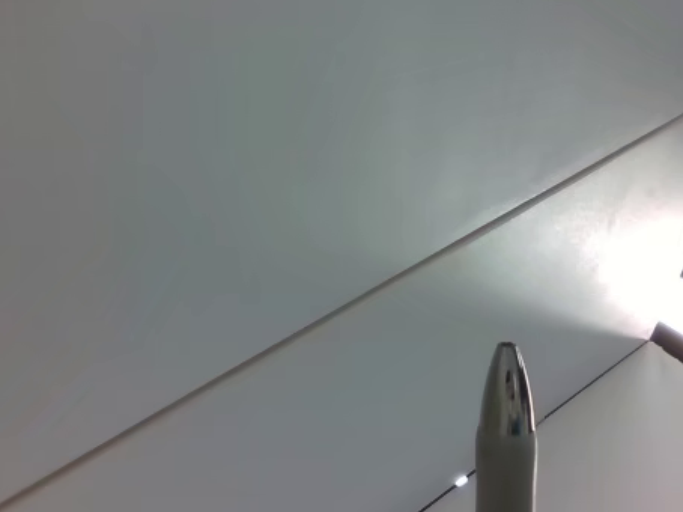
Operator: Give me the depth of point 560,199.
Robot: About 72.9 cm from the camera.
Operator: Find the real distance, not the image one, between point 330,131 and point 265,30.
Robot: Just about 8.6 cm.
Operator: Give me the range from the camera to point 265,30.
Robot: 41.3 cm from the camera.
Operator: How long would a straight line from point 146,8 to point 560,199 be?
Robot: About 44.6 cm.
